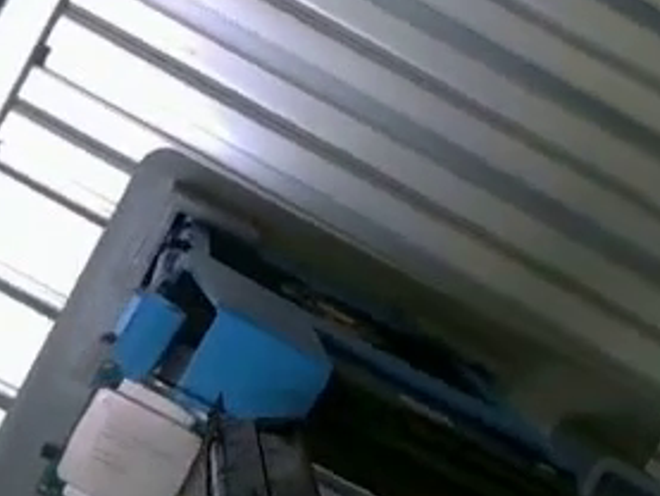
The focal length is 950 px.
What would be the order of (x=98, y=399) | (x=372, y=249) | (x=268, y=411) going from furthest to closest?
(x=372, y=249) → (x=98, y=399) → (x=268, y=411)

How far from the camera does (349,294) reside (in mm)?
344

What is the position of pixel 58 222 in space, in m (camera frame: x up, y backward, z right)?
(0.009, -0.338, -0.100)

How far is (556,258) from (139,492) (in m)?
0.17

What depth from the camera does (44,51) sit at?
0.34 meters

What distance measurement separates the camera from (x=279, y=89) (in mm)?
346

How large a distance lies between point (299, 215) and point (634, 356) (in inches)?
5.35

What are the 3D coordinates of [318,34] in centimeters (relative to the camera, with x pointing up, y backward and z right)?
(7.8, -34.6, -0.4)

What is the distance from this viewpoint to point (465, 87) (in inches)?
13.98

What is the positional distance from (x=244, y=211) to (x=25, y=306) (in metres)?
0.09

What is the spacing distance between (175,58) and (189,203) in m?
0.05

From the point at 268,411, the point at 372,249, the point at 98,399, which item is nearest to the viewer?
the point at 268,411

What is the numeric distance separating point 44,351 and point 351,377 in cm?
16.4

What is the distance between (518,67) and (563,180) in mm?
44

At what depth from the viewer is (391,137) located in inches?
13.92

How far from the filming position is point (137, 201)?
33.5 cm

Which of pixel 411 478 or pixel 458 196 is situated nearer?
pixel 411 478

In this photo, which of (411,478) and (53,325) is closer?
(411,478)

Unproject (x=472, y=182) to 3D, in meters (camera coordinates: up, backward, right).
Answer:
(0.025, -0.359, 0.052)

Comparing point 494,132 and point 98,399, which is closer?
point 98,399

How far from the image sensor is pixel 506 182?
0.36 meters

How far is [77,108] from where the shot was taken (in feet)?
1.10

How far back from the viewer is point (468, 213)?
0.36 metres
